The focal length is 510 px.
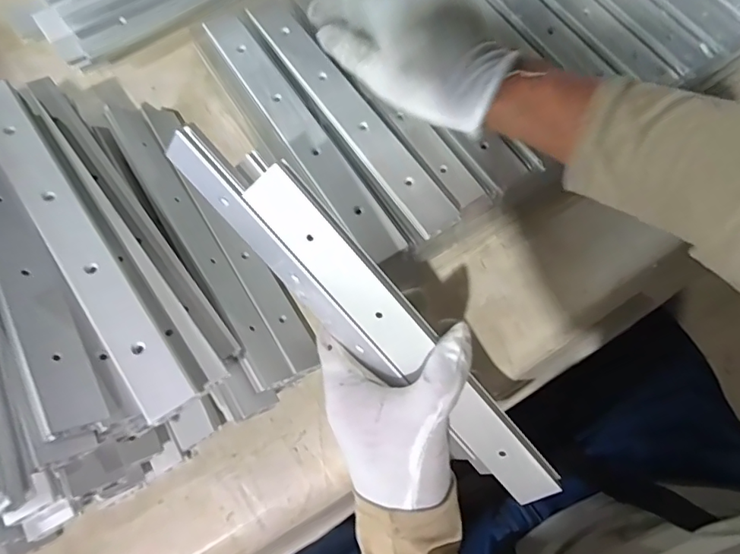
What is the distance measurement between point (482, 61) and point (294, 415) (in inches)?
10.58

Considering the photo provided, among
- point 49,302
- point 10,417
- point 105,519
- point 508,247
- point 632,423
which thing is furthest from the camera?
point 632,423

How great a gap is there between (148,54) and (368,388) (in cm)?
36.8

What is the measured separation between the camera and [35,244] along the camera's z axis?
1.015 feet

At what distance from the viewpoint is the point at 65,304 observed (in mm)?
298

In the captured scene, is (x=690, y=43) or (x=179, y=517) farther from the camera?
(x=690, y=43)

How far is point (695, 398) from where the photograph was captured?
0.507m

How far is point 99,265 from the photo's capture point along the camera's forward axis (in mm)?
308

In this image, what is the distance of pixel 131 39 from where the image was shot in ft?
1.469

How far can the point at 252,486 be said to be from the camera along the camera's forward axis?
34.6cm

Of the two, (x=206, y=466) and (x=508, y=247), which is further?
(x=508, y=247)

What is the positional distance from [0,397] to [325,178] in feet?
0.772

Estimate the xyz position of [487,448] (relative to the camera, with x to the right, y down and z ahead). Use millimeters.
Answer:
(74, 109, 320)

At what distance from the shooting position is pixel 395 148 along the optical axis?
37.2 centimetres

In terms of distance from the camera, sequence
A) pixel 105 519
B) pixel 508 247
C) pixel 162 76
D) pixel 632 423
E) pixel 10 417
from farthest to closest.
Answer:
pixel 632 423
pixel 162 76
pixel 508 247
pixel 105 519
pixel 10 417

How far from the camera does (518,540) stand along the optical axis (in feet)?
1.535

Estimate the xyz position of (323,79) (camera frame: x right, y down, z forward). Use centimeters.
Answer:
(-3.7, -15.5, 39.8)

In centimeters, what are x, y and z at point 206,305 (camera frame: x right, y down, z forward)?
(-10.7, 1.9, 33.1)

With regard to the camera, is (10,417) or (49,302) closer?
(10,417)

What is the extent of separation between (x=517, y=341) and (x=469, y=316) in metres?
0.040

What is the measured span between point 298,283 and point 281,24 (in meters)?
0.243

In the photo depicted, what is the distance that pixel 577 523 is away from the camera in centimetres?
44.1

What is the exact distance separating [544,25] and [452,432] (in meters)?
0.347
